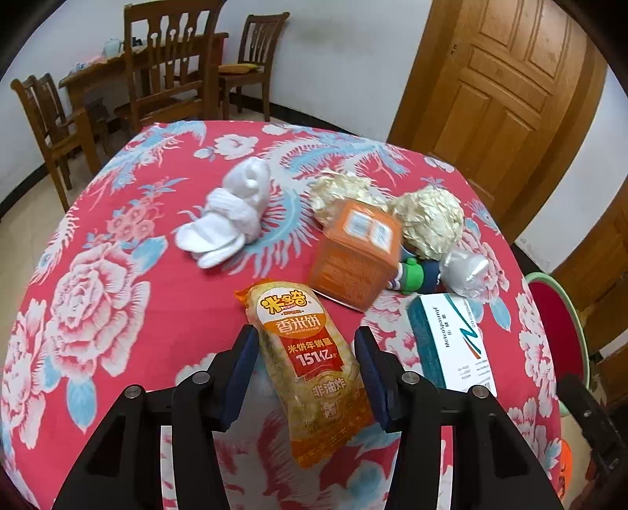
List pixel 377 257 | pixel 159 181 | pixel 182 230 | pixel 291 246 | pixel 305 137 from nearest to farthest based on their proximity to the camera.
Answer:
1. pixel 377 257
2. pixel 182 230
3. pixel 291 246
4. pixel 159 181
5. pixel 305 137

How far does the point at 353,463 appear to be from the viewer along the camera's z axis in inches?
4.11

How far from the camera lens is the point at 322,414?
0.088 metres

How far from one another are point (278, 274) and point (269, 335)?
6.6cm

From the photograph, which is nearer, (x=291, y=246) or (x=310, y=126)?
(x=291, y=246)

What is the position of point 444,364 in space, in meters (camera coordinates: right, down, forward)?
(0.086, 0.061, 0.128)

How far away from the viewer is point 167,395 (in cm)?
6.6

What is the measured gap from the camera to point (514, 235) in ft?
3.355

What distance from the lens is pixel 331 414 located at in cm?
8.9

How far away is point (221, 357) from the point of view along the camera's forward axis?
3.46 inches

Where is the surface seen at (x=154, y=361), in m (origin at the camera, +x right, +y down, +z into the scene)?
(-0.095, 0.058, 0.120)

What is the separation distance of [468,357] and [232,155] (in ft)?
1.008

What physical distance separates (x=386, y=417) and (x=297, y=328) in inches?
2.44

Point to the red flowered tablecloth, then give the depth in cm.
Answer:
(157,321), 13.5 cm

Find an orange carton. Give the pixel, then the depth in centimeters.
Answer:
[355, 255], 12.9 centimeters

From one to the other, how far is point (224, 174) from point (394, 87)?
1347mm

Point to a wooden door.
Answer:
(498,90)

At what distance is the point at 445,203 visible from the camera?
150mm

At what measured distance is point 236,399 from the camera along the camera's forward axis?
0.247 feet

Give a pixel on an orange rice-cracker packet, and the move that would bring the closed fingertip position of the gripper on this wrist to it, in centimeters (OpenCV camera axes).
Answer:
[310,365], offset (0.1, 0.8, -3.0)

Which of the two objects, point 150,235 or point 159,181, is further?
point 159,181

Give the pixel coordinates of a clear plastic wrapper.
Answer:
(465,272)
